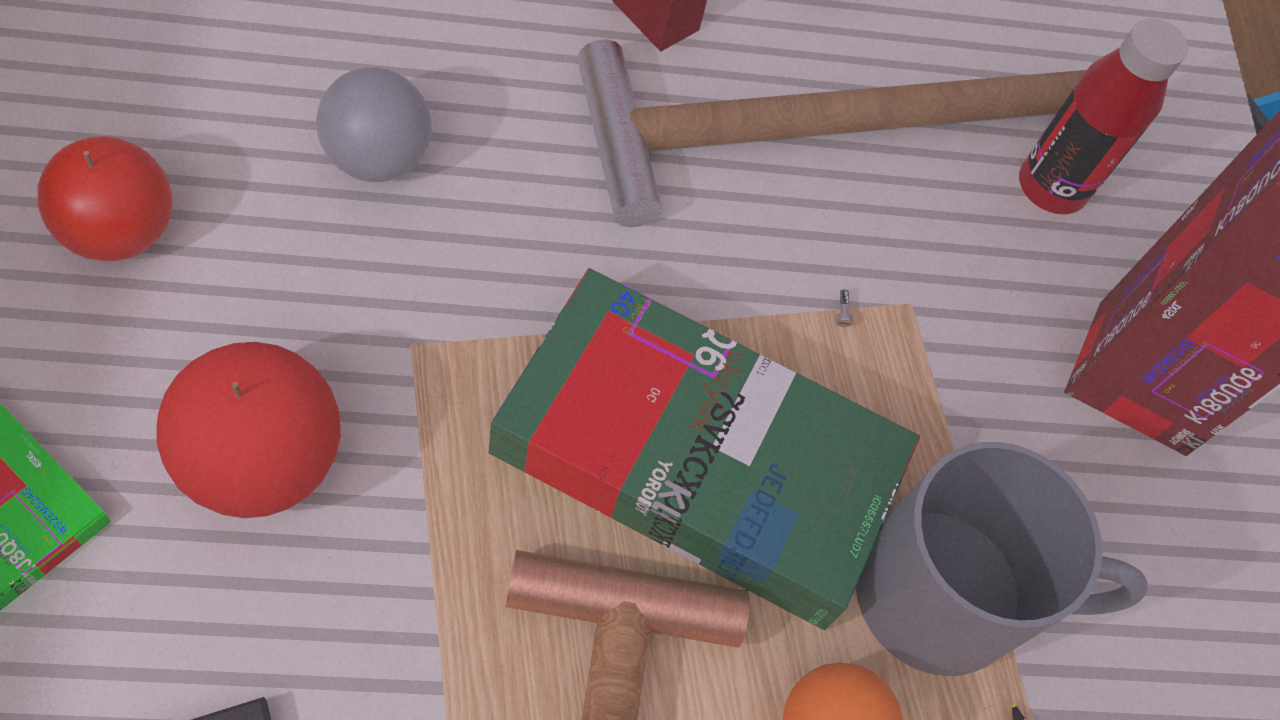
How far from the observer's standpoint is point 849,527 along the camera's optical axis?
592mm

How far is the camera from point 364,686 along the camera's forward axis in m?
0.568

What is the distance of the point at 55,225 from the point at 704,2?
1.236 ft

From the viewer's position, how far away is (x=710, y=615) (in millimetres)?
578

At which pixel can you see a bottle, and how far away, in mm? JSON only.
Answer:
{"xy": [1102, 118], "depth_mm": 669}

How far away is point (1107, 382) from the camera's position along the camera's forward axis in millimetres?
662

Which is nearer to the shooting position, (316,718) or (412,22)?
(316,718)

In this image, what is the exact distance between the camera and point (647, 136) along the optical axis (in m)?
0.702

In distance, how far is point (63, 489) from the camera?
578 mm

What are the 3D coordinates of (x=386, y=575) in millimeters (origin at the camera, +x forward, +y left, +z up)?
(592, 119, -101)

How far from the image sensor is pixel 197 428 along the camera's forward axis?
0.540 m

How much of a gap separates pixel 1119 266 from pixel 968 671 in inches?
10.59

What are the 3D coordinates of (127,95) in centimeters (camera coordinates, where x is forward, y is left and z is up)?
(69.2, 28.0, 14.5)

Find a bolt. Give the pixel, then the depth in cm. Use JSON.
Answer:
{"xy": [844, 310], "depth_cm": 68.4}

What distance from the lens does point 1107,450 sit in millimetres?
675

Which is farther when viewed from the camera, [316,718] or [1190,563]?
[1190,563]

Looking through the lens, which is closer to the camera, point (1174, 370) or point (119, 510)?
point (119, 510)

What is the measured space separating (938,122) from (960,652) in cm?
32.7

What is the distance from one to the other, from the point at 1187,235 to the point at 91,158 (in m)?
0.523
